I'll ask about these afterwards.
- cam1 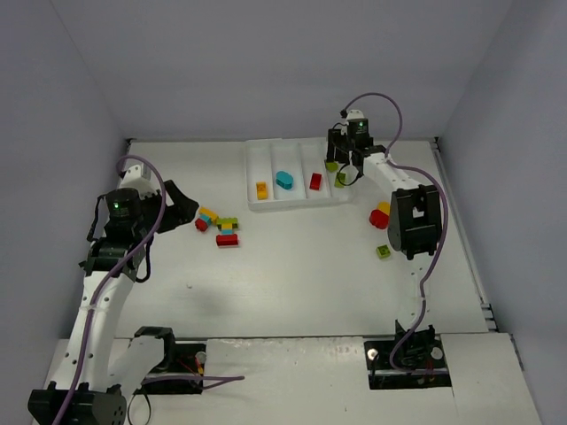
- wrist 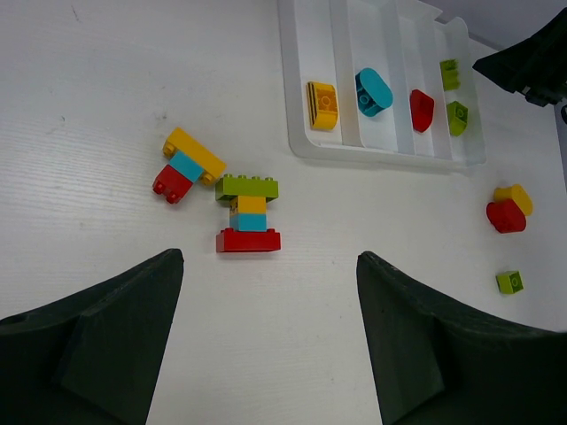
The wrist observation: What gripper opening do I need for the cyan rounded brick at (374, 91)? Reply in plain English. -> The cyan rounded brick at (374, 91): about 4.4 centimeters.
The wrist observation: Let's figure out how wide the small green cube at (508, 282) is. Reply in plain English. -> I'd put it at 3.7 centimeters.
